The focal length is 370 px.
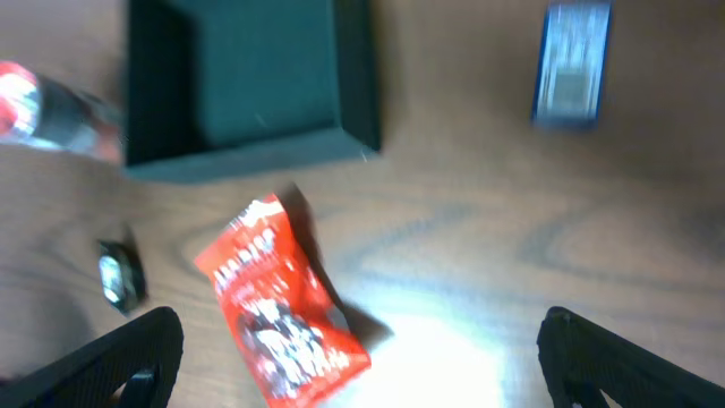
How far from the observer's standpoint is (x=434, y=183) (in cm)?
28.6

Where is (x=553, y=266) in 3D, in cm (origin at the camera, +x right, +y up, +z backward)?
(13.4, -4.5, -25.3)

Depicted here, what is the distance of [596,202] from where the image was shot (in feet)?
0.81

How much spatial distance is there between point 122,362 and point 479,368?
9.82 inches

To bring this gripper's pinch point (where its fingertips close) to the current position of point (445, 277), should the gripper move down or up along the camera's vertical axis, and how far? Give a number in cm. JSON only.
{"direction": "down", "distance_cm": 2.2}

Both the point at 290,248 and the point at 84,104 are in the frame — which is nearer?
the point at 290,248

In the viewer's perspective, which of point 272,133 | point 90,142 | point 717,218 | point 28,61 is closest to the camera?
point 717,218

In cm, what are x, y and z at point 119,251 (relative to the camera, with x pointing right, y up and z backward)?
(-24.7, -5.0, -37.6)

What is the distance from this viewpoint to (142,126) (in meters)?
0.32

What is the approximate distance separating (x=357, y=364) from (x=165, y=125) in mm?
272

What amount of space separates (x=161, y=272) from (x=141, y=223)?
59 mm

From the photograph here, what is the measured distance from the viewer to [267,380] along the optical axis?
0.955 feet

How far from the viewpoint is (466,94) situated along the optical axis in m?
0.28

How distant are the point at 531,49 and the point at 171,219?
0.36 m

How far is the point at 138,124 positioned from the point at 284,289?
0.621 feet

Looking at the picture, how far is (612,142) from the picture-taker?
0.810 ft

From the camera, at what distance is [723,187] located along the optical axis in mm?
224

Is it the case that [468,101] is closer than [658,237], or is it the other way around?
[658,237]

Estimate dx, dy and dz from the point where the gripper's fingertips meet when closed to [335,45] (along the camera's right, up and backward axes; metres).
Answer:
(-0.015, 0.137, -0.145)

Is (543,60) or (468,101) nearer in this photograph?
(543,60)

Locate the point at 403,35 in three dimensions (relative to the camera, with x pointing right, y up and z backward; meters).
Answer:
(0.037, 0.139, -0.305)

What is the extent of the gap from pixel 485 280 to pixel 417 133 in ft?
0.41

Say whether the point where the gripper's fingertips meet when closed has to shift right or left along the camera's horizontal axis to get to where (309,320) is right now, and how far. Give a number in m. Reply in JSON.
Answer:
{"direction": "left", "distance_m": 0.038}

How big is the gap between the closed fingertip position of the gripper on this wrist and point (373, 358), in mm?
216

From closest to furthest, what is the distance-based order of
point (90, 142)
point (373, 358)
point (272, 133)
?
point (373, 358) < point (272, 133) < point (90, 142)

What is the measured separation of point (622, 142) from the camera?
0.803 feet

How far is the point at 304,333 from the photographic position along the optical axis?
0.28 metres
